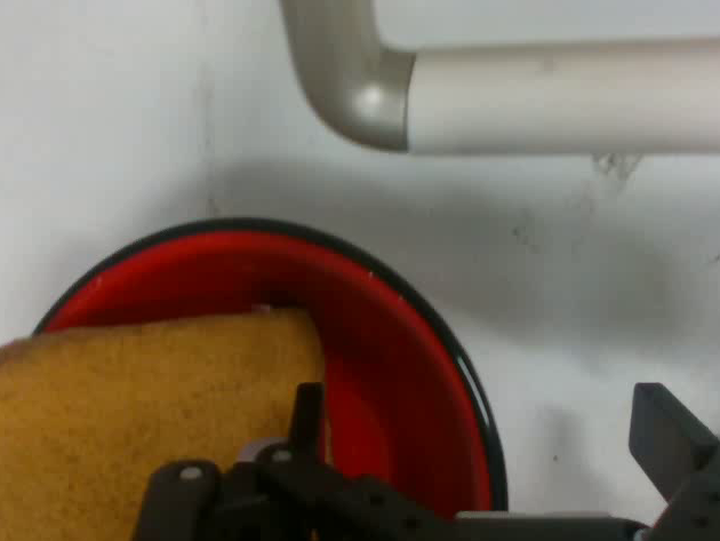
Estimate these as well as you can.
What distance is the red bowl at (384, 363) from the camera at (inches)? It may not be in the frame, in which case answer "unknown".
approx. 8.5 in
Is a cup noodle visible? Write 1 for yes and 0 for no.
0
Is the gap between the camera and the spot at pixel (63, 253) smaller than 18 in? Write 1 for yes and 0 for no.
1
